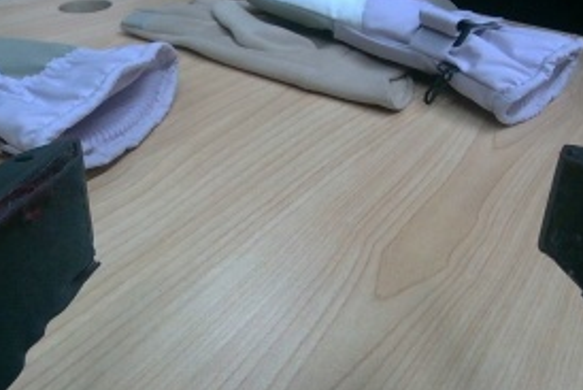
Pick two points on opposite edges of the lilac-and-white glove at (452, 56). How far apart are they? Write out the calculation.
Real span ≈ 22.4 cm
Edge pixels: (254, 5), (563, 86)
Span in pixels = √((563 - 254)² + (86 - 5)²) = 319 px
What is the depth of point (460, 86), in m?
0.273
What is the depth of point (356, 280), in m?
0.169
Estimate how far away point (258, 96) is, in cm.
29.2
